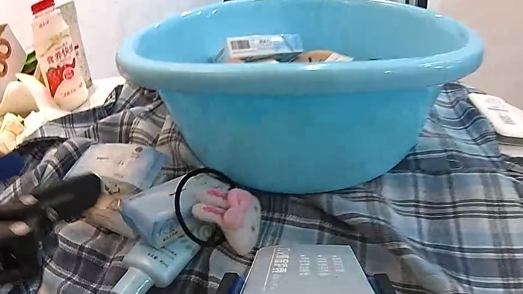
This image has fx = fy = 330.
Q: Does the pink plush toy measure more than 6 centimetres in width?
A: Nope
Q: In comparison with the white remote, is the pink plush toy positioned left or right in the photo?
A: Left
Q: Compared to the blue plastic basin at (299, 111), does the white remote lie to the left or the right in this wrist-camera image?
A: Right
Q: With respect to the plaid cloth at (441, 230), is the blue plastic basin at (299, 111) on the right or the left as seen in the photo?
A: Left
Q: vertically in the picture, does the white remote go down or up to reach the plaid cloth at (441, 230)?
A: Down
Q: For moving the blue plastic basin at (299, 111) to the pink plush toy, state the direction in the image: up or down.
A: Down
Q: With respect to the camera, is the blue plastic basin at (299, 111) moved farther or closer when it's brought to the white remote?
A: Farther
